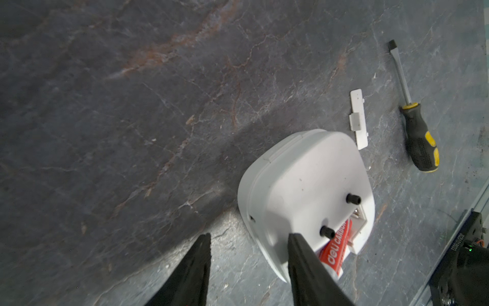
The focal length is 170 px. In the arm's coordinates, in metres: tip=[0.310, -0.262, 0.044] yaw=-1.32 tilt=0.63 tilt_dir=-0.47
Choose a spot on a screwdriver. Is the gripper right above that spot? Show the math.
Screwdriver: pixel (421, 148)
Spot straight below the gripper: (228, 223)
Offset right in the image ≈ 0.237 m
Offset up in the image ≈ 0.050 m
Image right, in the arm's axes = (cos(yaw), sin(yaw)) = (cos(-1.32), sin(-1.32)) = (0.248, -0.969)
Image up, in the arm's axes = (-sin(yaw), cos(yaw)) = (0.969, 0.248)
Move = offset right · image right + offset up · image up = 0.237 · (0.248, -0.969) + 0.050 · (0.969, 0.248) = (0.107, -0.217) m
Target = tip + move = (0.310, -0.262) + (0.107, -0.217) = (0.417, -0.479) m
Length of the move = √(0.107² + (-0.217)²) = 0.242 m
Lined up (within 0.02 m)? 0.242 ≥ 0.02, so no
